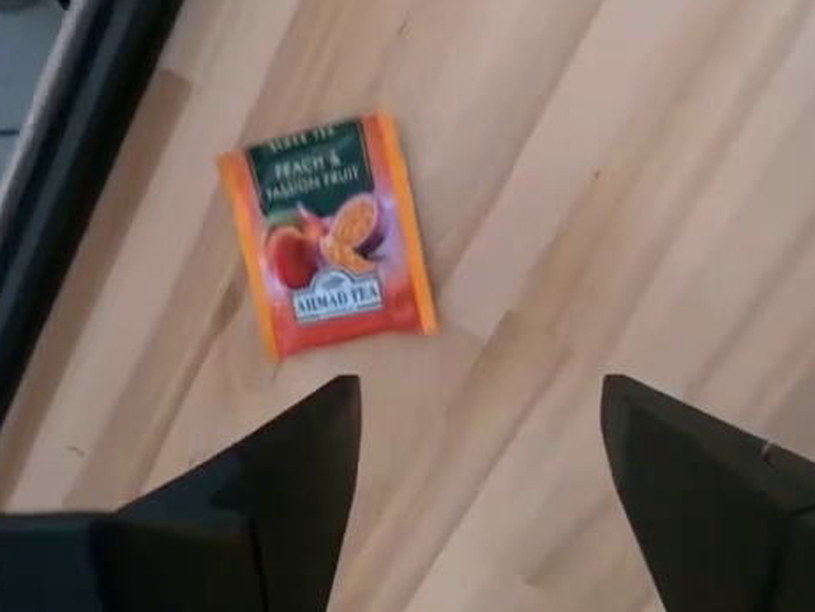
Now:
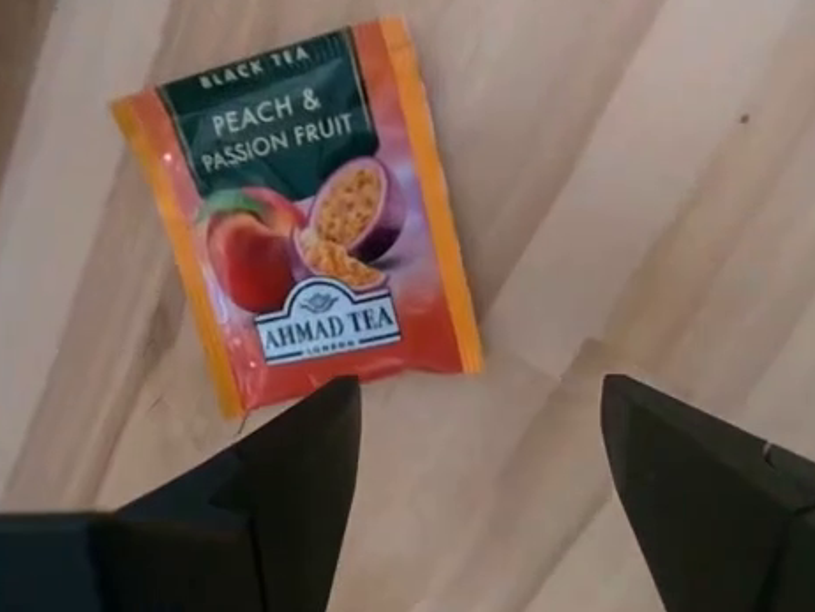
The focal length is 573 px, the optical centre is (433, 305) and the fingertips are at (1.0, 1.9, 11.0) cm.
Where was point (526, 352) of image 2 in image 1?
[466, 322]
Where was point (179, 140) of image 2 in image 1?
[253, 180]
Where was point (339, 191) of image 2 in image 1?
[349, 213]
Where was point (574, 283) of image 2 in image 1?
[496, 275]
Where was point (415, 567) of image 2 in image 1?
[388, 482]
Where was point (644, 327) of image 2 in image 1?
[544, 302]
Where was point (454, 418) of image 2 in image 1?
[416, 368]
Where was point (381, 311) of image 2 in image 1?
[371, 288]
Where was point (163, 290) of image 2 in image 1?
[234, 275]
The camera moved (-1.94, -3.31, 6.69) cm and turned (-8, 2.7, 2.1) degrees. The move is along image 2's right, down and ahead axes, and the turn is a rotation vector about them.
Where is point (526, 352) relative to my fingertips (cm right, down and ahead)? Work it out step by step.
In image 1: (466, 322)
Lens distortion: small
Without the rotation = (466, 322) rotated by (8, -2.7, -2.1) degrees = (438, 241)
Parallax in y = 241 − 352 = -111 px
Pixels from centre = 241 − 305 = -64 px
Depth = (focal length × move down − pixels from centre × move ahead) / parallax = (573 × (-3.31) − (-64) × 6.69) / (-111) = (-1896.63 − (-428.16)) / (-111) = -1468.47 / (-111) = 13.2 cm
Right of the camera = (x − centre x) × depth / focal length = (526 − 433) × 13.2 / 573 = 2.1 cm
Down from the camera = (y − centre y) × depth / focal length = (352 − 305) × 13.2 / 573 = 1.1 cm
Offset = (right, down, depth) − fingertips = (2.1, 1.1, 13.2) − (1.0, 1.9, 11.0) = (1.1, -0.8, 2.2) cm
Would the fingertips close on that exact spot? no
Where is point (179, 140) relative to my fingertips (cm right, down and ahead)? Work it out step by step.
In image 1: (253, 180)
Lens distortion: small
Without the rotation = (253, 180) rotated by (8, -2.7, -2.1) degrees = (208, 98)
Parallax in y = 98 − 140 = -42 px
Pixels from centre = 98 − 305 = -207 px
Depth = (focal length × move down − pixels from centre × move ahead) / parallax = (573 × (-3.31) − (-207) × 6.69) / (-42) = (-1896.63 − (-1384.83)) / (-42) = -511.8 / (-42) = 12.2 cm
Right of the camera = (x − centre x) × depth / focal length = (179 − 433) × 12.2 / 573 = -5.4 cm
Down from the camera = (y − centre y) × depth / focal length = (140 − 305) × 12.2 / 573 = -3.5 cm
Offset = (right, down, depth) − fingertips = (-5.4, -3.5, 12.2) − (1.0, 1.9, 11.0) = (-6.4, -5.4, 1.2) cm
Would the fingertips close on that exact spot? no
